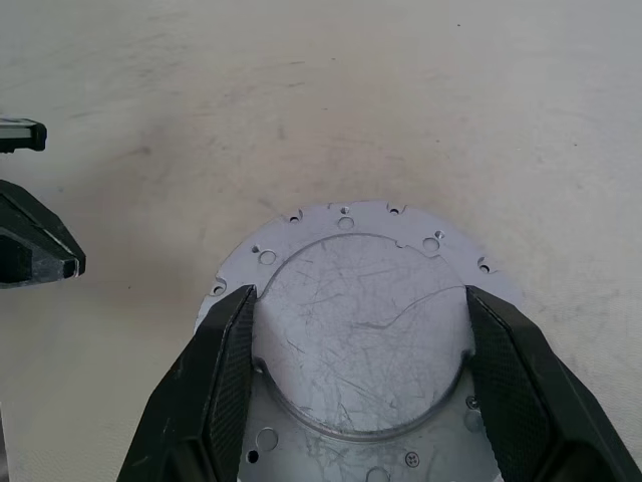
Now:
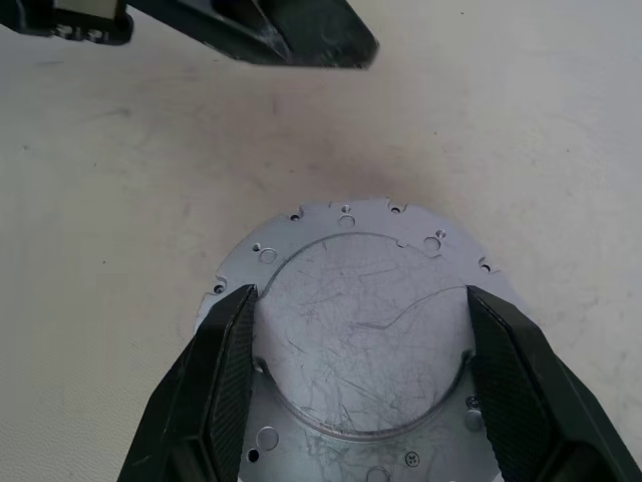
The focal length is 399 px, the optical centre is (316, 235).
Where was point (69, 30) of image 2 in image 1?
moved
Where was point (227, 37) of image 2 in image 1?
moved
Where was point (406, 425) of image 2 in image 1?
moved
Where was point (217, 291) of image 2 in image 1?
on the gripper
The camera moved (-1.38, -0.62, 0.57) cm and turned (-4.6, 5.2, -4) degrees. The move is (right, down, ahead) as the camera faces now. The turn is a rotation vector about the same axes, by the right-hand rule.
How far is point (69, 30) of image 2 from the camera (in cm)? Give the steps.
Same point in image 1: it moved, so can't triangulate
Depth by eye: about 11.0 cm
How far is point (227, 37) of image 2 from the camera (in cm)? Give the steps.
Same point in image 1: it moved, so can't triangulate
Depth by eye: about 8.9 cm
